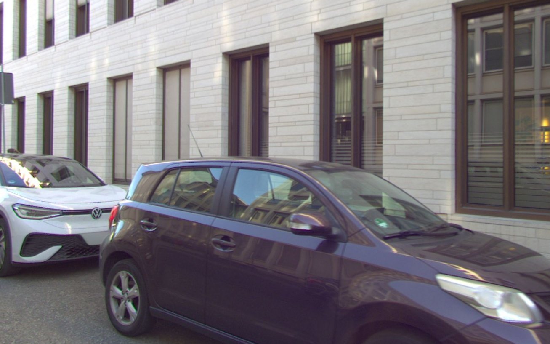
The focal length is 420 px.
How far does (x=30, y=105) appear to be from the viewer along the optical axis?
1527cm

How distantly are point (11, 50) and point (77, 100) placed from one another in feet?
18.1

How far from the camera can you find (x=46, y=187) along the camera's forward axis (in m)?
5.96

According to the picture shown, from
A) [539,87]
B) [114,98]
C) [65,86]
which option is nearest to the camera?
[539,87]

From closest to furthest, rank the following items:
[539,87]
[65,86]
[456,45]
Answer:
[456,45] → [539,87] → [65,86]

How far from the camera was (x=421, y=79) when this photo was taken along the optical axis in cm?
632

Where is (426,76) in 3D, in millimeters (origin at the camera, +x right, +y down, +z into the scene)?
(2263, -1388, 6250)

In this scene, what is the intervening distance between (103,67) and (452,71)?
982cm

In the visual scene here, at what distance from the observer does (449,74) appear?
6.04 metres

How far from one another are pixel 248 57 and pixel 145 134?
11.6ft

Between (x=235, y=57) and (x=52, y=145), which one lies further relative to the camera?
(x=52, y=145)

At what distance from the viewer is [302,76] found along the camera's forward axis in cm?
765

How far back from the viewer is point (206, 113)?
9.26 meters

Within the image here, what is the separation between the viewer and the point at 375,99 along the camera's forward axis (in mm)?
12658

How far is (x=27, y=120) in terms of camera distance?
50.7 feet

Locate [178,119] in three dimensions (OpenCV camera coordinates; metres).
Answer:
(-2.40, -1.26, 10.31)

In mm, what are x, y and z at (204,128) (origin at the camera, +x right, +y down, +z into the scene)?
(-1573, -942, 9353)

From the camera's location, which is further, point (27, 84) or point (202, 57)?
point (27, 84)

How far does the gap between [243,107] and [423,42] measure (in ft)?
14.0

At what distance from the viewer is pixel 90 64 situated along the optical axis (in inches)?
492

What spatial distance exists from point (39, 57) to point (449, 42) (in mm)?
14204

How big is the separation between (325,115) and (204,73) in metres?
3.21

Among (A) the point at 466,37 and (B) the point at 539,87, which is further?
(B) the point at 539,87
